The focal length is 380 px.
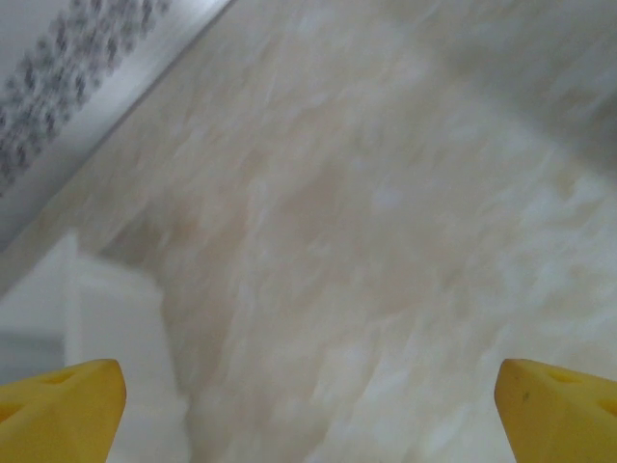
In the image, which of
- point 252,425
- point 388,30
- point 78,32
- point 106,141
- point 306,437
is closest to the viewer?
point 306,437

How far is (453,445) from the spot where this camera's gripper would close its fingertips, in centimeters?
11.4

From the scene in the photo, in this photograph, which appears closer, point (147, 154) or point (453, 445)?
point (453, 445)

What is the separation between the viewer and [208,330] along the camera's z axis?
0.268m

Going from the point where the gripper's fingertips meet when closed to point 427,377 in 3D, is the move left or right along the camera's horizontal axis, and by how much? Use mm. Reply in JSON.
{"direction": "right", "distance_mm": 57}

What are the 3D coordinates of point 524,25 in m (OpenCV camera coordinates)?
(0.126, -0.122, 0.219)

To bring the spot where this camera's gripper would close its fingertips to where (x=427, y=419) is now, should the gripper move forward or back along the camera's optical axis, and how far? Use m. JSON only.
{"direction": "forward", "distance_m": 0.083}

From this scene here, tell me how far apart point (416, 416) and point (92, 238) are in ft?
1.213

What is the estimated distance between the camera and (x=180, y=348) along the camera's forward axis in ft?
0.907

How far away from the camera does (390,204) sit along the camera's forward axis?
22.6 cm

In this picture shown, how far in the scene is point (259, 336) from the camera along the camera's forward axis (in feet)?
0.798

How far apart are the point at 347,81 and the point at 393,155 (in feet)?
0.267

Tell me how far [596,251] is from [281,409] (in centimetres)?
17.7

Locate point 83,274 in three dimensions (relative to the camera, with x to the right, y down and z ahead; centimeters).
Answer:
(-14.8, 2.5, 24.7)

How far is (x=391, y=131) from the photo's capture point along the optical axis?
243 mm

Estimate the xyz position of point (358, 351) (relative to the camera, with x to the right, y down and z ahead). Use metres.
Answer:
(0.027, 0.063, 0.205)

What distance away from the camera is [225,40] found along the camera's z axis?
1.294 ft

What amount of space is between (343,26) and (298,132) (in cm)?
9.8

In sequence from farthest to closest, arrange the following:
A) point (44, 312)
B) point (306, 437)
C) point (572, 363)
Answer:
1. point (44, 312)
2. point (306, 437)
3. point (572, 363)

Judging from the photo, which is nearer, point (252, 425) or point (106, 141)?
point (252, 425)

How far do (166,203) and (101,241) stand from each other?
9.8cm

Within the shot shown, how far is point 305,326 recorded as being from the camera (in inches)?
8.99

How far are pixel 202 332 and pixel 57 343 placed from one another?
0.146 meters

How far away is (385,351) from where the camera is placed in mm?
198

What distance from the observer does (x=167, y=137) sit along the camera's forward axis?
0.390 meters

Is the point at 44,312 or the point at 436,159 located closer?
the point at 436,159

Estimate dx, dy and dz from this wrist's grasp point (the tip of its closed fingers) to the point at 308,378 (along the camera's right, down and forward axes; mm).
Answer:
(-1, 46, 122)
